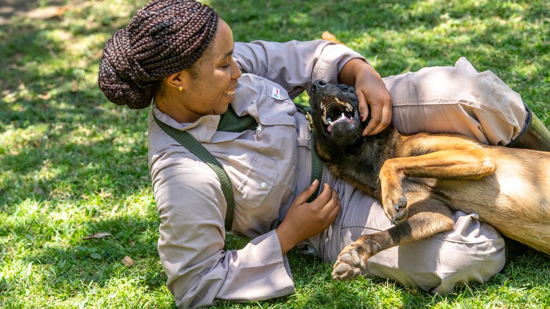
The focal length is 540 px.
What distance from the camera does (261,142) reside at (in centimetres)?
334

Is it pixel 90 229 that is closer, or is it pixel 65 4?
pixel 90 229

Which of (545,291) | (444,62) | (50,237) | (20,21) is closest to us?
(545,291)

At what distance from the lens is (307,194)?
3426mm

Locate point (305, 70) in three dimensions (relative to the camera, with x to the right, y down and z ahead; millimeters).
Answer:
(224, -613, 3914)

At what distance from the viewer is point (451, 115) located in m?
3.40

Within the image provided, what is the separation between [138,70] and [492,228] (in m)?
2.31

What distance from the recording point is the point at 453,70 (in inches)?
136

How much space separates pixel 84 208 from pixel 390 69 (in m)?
3.48

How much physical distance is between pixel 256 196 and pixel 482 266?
54.5 inches

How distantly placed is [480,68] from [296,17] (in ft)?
10.2

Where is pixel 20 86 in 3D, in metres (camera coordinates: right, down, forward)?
(-3.44, -0.91, 7.23)

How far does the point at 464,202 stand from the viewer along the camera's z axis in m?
3.33

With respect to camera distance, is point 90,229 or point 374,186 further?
point 90,229

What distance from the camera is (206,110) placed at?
3.37 metres

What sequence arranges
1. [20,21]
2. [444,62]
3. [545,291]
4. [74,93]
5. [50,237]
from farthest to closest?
[20,21] > [74,93] > [444,62] > [50,237] > [545,291]

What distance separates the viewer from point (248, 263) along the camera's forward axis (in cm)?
322

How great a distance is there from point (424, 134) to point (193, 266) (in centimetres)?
172

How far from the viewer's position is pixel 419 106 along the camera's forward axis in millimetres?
3490

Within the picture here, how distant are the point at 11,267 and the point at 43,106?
10.5ft

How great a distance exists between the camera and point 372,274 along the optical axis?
11.0ft

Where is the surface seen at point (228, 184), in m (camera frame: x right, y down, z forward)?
(-0.28, 0.18, 3.23)

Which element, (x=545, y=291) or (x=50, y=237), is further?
(x=50, y=237)
